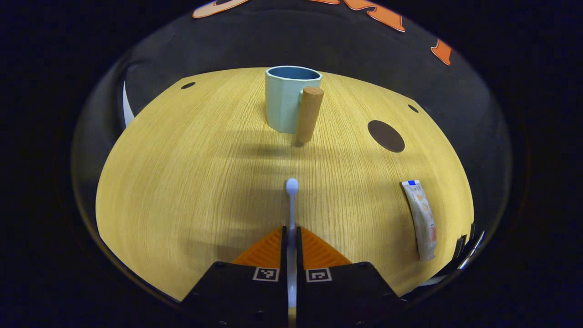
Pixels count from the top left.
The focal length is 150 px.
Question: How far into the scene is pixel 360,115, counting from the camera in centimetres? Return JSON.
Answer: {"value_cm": 26.5}

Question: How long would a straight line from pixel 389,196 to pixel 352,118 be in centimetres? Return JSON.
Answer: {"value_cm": 18.0}

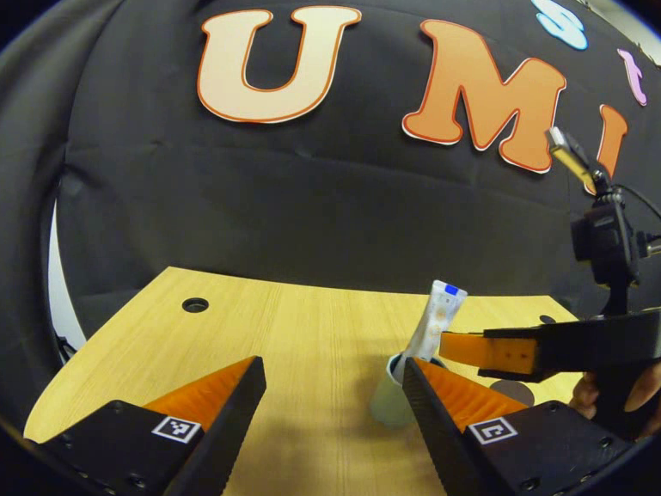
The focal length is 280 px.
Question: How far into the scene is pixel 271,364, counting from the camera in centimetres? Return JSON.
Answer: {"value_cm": 37.7}

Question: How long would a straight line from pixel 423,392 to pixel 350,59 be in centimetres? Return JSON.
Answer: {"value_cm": 56.7}

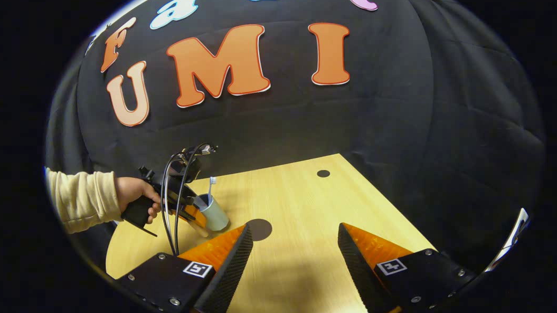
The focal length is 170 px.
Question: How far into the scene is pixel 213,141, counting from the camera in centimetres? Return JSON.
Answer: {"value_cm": 65.5}

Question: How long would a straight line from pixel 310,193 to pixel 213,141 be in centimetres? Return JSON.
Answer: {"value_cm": 43.9}

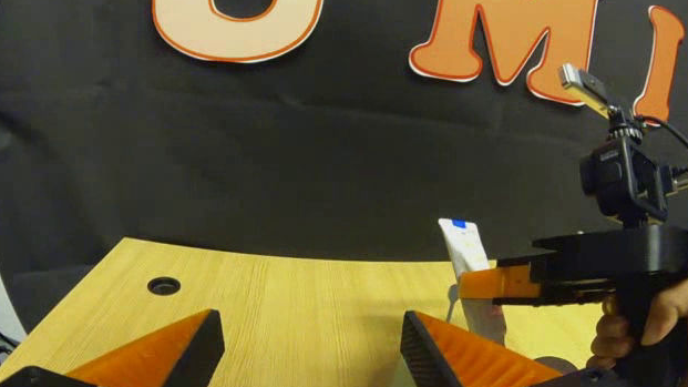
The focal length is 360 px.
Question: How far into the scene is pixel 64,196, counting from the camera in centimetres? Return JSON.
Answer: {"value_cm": 49.4}

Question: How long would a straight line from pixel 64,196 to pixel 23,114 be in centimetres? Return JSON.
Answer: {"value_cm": 18.6}

